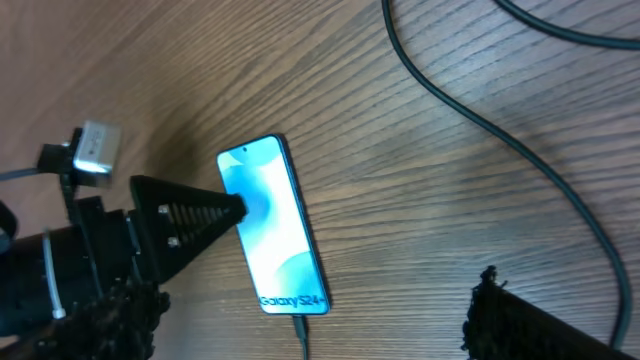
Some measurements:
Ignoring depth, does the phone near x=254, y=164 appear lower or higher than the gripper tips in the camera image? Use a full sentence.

The phone near x=254, y=164 is higher in the camera image.

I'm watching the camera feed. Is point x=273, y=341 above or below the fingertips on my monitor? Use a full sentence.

Point x=273, y=341 appears below the fingertips in the picture.

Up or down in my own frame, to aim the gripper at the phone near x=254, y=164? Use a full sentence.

For pointing at the phone near x=254, y=164, the required vertical shift in gripper coordinates is down.

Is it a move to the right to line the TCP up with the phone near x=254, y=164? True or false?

False.

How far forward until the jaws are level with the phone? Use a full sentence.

Measured along the approach axis, the fingertips are short of the phone by 18.5 cm.

